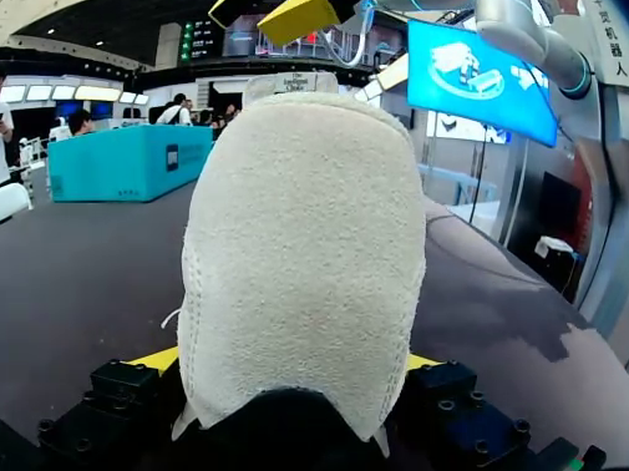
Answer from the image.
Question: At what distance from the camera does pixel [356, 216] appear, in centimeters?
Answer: Approx. 6.2 cm.

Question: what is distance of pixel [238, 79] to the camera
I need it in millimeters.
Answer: Approx. 5821 mm.

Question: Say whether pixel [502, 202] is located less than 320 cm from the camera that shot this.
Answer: Yes.

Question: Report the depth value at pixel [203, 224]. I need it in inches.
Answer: Approx. 2.4 in.

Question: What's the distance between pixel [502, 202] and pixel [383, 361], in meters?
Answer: Approx. 2.043 m.

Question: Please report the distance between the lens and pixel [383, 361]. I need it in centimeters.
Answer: Approx. 6.1 cm.

